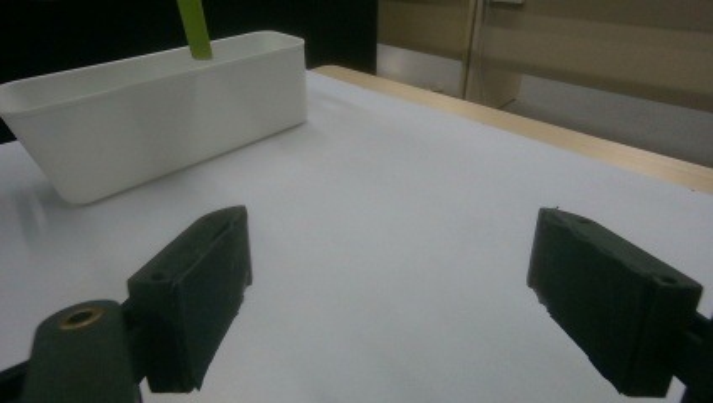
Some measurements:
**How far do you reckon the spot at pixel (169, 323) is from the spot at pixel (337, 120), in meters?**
It's about 0.413 meters.

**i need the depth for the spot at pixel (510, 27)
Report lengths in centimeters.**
Roughly 152.9 centimeters from the viewpoint.

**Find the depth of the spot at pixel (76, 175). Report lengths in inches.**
12.3 inches, roughly.

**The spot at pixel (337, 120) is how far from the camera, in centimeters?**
45.7 centimeters from the camera.

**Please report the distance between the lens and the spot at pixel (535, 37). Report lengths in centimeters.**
Depth: 148.3 centimeters.

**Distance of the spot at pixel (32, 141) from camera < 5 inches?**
no

